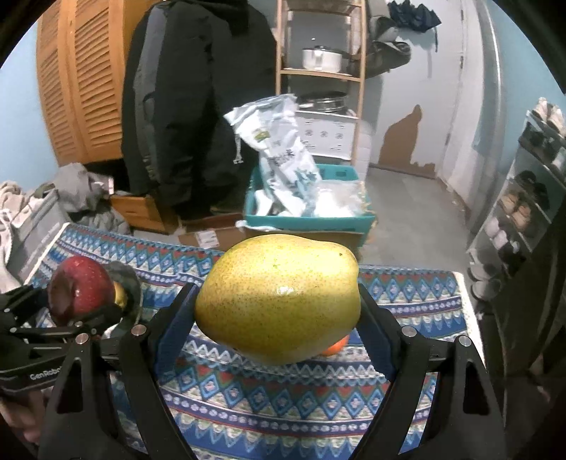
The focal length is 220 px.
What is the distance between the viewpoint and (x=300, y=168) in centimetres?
64.5

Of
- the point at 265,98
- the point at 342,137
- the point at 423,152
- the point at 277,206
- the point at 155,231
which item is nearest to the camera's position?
the point at 265,98

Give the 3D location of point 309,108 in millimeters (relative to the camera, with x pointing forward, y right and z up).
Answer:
(726, 134, 453)

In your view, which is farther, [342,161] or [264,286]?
[342,161]

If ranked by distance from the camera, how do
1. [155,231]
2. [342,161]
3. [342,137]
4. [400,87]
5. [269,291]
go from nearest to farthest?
1. [269,291]
2. [342,137]
3. [342,161]
4. [155,231]
5. [400,87]

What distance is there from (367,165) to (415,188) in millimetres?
600

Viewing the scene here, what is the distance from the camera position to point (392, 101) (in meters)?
1.162

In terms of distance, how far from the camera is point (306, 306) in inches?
3.20

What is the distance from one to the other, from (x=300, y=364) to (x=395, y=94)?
5.308ft

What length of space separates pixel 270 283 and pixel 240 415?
10.93 inches

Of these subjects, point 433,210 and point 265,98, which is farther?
point 433,210

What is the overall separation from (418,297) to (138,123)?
85.1cm

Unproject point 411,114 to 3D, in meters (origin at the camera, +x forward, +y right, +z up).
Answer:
(1.190, 0.993, 0.825)

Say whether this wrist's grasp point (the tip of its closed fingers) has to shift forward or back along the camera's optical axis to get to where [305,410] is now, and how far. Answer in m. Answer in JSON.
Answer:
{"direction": "forward", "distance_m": 0.099}

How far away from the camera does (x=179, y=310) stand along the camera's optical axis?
8.5 cm

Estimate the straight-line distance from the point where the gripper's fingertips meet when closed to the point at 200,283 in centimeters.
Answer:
27.5

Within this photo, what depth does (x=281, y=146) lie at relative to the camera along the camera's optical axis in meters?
0.605

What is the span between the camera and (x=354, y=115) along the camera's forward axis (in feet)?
2.138

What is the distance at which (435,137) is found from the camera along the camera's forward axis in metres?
1.243

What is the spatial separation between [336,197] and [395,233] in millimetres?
646

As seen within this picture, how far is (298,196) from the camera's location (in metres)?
0.610

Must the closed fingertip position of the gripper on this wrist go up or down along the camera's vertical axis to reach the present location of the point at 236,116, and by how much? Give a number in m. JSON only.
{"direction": "up", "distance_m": 0.311}

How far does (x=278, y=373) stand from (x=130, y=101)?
0.803m

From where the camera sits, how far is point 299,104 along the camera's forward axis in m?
0.735

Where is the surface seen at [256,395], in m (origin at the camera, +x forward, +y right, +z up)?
(0.247, -0.024, -0.239)

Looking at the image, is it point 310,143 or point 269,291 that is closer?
point 269,291

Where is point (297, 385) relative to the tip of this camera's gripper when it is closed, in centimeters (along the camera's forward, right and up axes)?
(13.1, 3.3, -19.3)
